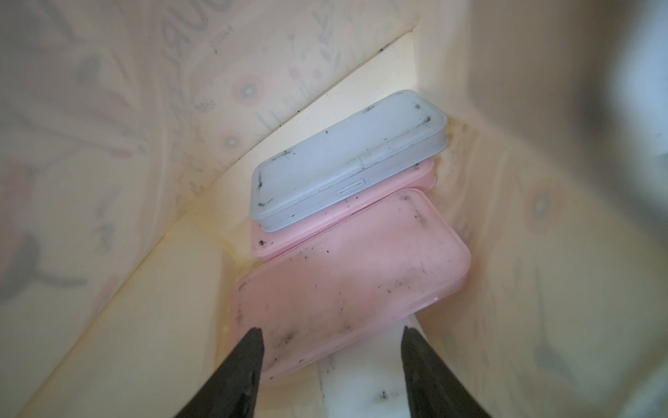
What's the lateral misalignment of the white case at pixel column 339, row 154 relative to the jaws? Right by 5 millimeters
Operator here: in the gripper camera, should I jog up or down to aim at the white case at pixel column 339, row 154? Up
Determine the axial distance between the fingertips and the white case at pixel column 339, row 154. Approx. 150 millimeters
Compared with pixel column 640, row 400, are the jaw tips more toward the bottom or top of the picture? Top
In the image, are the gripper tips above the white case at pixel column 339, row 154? No
